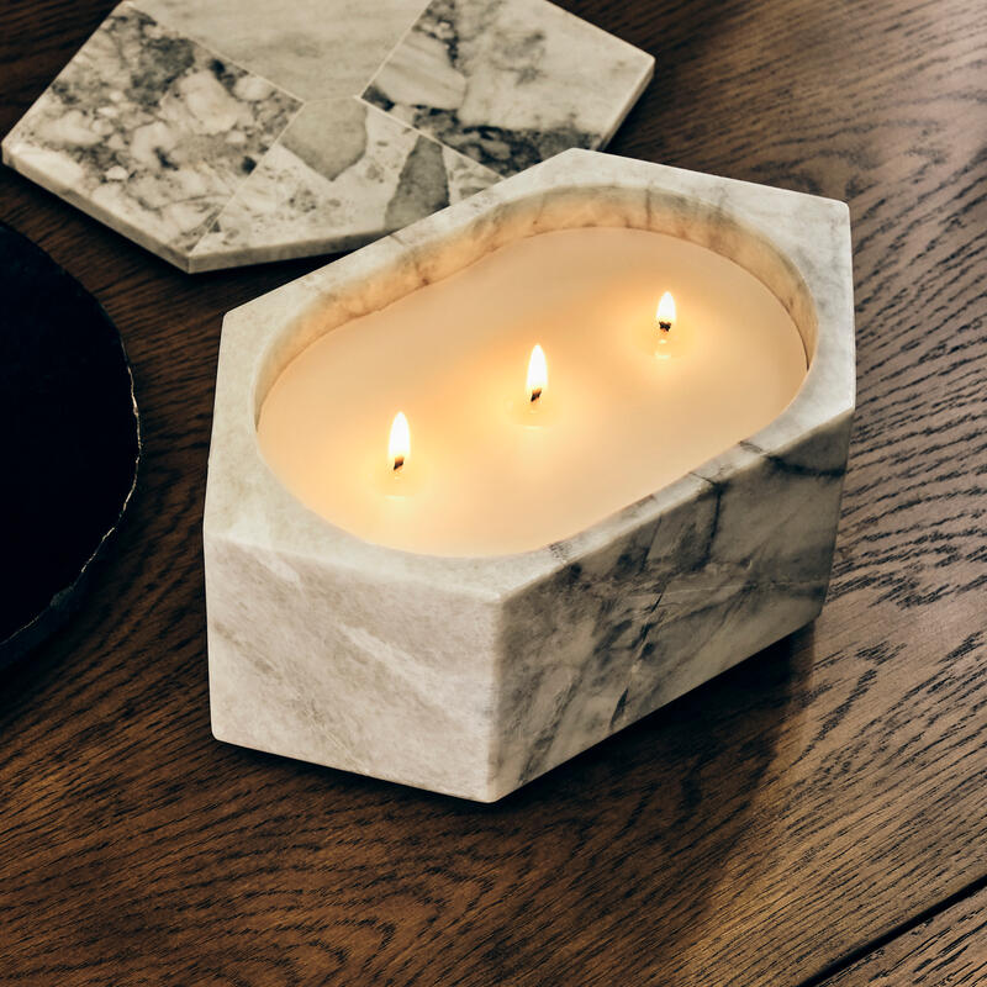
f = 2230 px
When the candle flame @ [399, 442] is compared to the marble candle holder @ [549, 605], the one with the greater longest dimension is the marble candle holder.
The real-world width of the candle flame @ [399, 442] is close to 0.006 m.
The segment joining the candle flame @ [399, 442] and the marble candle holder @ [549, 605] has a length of 0.072 m.
